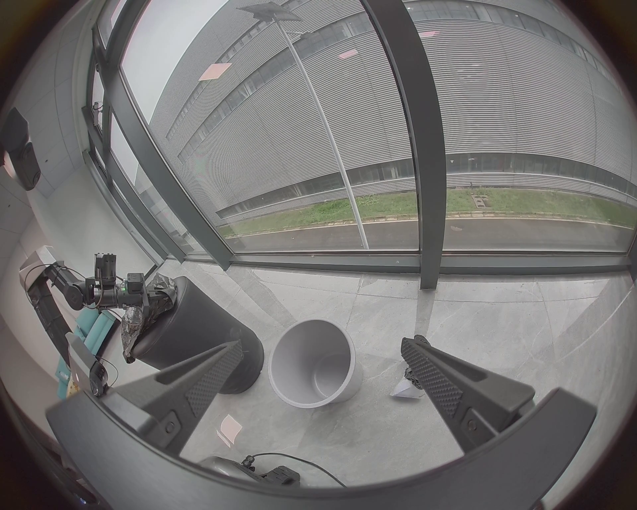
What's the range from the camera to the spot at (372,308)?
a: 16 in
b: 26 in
b: 26 in
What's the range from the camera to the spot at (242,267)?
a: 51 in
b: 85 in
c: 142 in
a: 51 in
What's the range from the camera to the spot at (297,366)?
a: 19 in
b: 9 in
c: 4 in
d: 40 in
a: 19 in
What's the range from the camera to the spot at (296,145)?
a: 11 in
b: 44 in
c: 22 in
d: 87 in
c: 22 in
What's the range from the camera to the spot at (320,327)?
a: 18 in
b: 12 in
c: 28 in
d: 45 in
a: 18 in
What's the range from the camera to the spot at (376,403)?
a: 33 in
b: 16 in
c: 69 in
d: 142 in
b: 16 in
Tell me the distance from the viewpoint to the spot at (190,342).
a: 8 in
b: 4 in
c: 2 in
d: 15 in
d: 15 in
